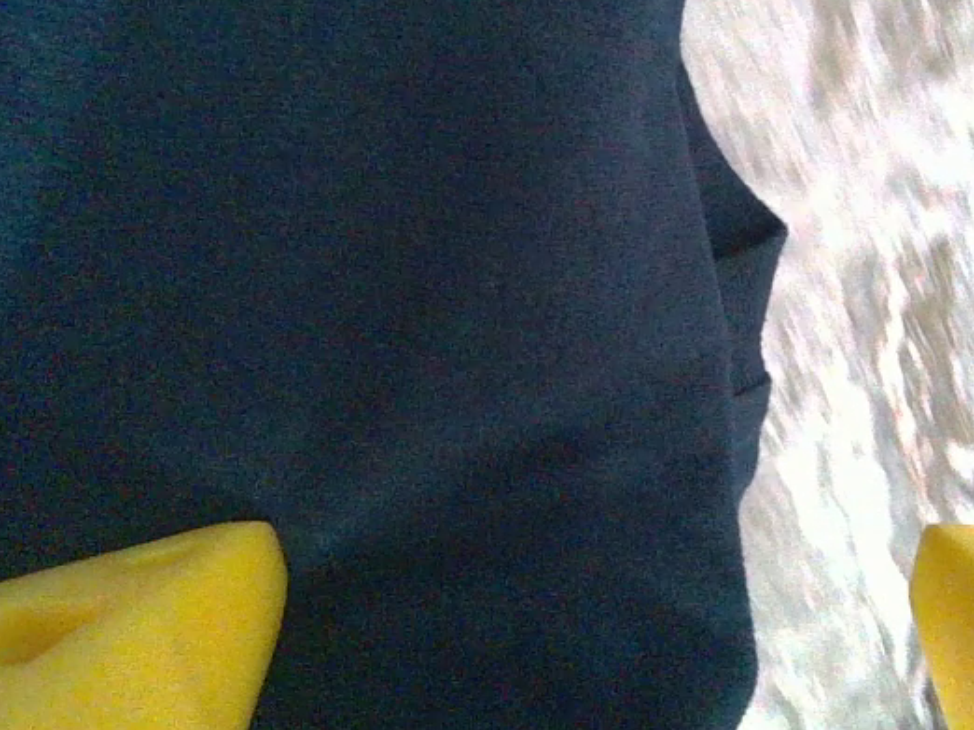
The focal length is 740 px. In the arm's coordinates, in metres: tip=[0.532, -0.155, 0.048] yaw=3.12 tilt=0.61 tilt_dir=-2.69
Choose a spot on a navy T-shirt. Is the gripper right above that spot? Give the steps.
Navy T-shirt: at (377, 252)
Going straight down, the gripper lands at: (529, 508)
Error right in the image ≈ -0.019 m
Error up in the image ≈ 0.039 m
Image right, in the arm's axes = (cos(yaw), sin(yaw)) = (cos(3.12), sin(3.12)) = (-1.000, 0.022)
Image up, in the arm's axes = (-sin(yaw), cos(yaw)) = (-0.022, -1.000)
Move = error right × image right + error up × image up = -0.019 × (-1.000, 0.022) + 0.039 × (-0.022, -1.000) = (0.018, -0.039) m
Goal = tip + move = (0.532, -0.155) + (0.018, -0.039) = (0.550, -0.194) m
Distance to move = √(0.018² + (-0.039)²) = 0.043 m
Lined up (within 0.02 m)? 0.043 ≥ 0.02, so no
